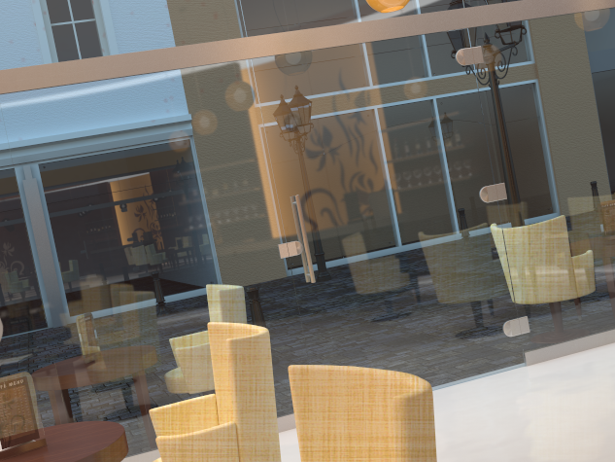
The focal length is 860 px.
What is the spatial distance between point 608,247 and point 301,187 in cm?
248

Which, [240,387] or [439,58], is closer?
[240,387]

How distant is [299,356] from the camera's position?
5.85m

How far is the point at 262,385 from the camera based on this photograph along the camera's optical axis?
11.8ft

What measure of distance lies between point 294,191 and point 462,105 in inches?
55.8

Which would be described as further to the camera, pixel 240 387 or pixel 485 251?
pixel 485 251

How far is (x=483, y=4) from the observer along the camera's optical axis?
6343mm

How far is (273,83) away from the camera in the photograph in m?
5.84

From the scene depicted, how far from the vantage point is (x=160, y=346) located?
18.2 feet

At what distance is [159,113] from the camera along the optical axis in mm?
5595

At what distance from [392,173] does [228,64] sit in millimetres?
1361

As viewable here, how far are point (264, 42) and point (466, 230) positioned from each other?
1.96 metres

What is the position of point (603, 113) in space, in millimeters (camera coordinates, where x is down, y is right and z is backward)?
(-888, 2243, -6641)

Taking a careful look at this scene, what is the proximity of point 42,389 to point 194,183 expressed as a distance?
5.35 ft

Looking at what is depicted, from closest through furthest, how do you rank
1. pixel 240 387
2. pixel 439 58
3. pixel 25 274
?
pixel 240 387 → pixel 25 274 → pixel 439 58

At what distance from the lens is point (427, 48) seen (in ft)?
20.3

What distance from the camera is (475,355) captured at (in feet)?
20.5

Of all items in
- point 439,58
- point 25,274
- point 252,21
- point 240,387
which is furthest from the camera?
point 439,58

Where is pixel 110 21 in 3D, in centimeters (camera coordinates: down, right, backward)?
(-133, -126, -551)

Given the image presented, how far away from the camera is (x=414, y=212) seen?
614 cm

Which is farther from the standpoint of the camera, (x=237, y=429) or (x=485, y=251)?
(x=485, y=251)

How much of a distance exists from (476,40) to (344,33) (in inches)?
40.1

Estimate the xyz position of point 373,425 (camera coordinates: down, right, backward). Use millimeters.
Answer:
(567, 192, -2499)
